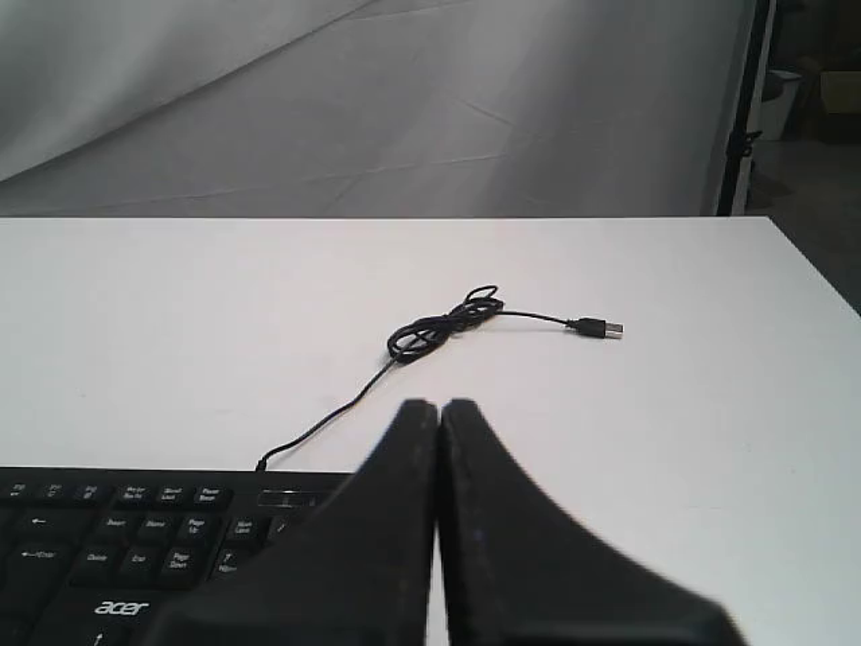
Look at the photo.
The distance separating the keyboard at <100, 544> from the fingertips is 26 cm.
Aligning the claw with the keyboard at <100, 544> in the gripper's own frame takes 15 cm left and 14 cm down.
